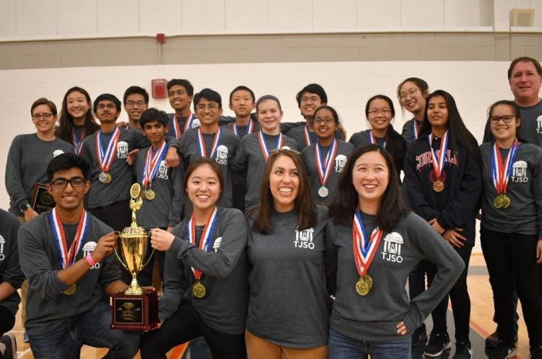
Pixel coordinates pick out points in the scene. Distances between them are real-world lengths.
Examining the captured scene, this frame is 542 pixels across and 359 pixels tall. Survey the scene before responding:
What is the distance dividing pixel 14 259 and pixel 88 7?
600cm

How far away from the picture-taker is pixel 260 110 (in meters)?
3.95

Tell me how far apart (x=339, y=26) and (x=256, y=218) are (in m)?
5.84

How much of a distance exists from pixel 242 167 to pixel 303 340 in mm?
1818

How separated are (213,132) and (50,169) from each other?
1.54 m

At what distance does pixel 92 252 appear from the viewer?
255 centimetres

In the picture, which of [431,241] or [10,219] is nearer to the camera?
[431,241]

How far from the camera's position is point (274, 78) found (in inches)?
305

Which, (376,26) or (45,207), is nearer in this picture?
(45,207)

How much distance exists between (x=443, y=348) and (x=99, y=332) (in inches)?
95.1

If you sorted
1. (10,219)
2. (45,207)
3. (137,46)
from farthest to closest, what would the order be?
(137,46) → (45,207) → (10,219)

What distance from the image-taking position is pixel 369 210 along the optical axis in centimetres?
256

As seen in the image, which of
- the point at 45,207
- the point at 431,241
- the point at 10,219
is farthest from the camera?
the point at 45,207

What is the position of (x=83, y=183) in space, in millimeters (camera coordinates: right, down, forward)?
(-1092, 24, 2805)

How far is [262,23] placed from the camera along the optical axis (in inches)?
306

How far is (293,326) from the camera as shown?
2556 mm

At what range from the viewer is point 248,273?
2820 mm

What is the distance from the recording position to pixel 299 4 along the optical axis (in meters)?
7.78

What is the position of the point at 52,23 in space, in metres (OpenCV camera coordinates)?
(-3.53, -2.52, 7.81)

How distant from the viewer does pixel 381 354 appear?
7.69 feet

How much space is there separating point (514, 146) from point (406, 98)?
1040mm

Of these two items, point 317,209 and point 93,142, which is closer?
point 317,209

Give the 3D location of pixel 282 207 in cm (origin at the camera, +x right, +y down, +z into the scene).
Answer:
(6, 16, 273)
